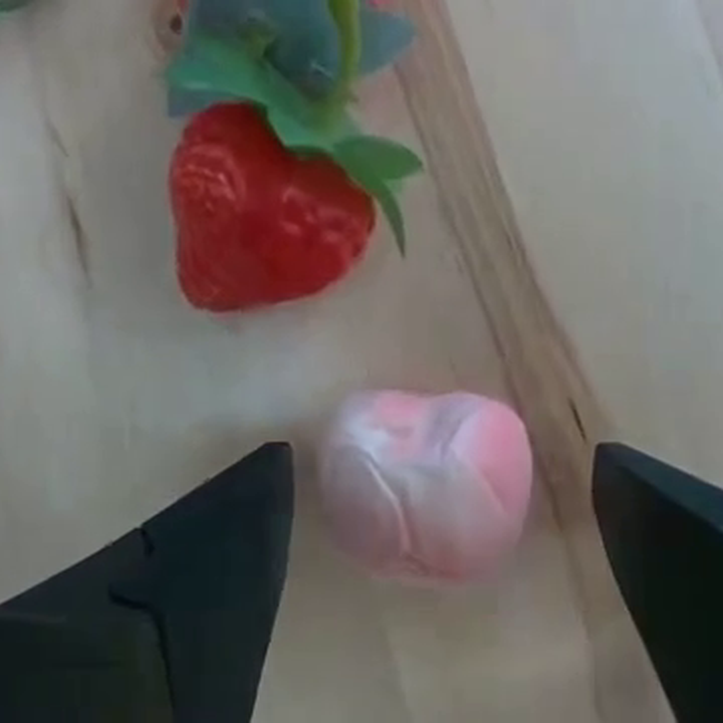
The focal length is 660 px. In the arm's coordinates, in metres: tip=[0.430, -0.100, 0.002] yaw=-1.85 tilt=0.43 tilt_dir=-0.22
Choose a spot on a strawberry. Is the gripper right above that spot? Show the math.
Strawberry: pixel (266, 201)
Where the gripper would land: (461, 473)
Offset right in the picture ≈ -0.028 m
Offset up in the picture ≈ 0.040 m
Picture right, in the arm's axes = (cos(yaw), sin(yaw)) = (cos(-1.85), sin(-1.85)) = (-0.276, -0.961)
Picture up, in the arm's axes = (-sin(yaw), cos(yaw)) = (0.961, -0.276)
Move = offset right · picture right + offset up · picture up = -0.028 · (-0.276, -0.961) + 0.040 · (0.961, -0.276) = (0.046, 0.016) m
Goal = tip + move = (0.430, -0.100) + (0.046, 0.016) = (0.476, -0.084) m
Distance to move = √(0.046² + 0.016²) = 0.049 m
Lined up (within 0.02 m)? 0.049 ≥ 0.02, so no
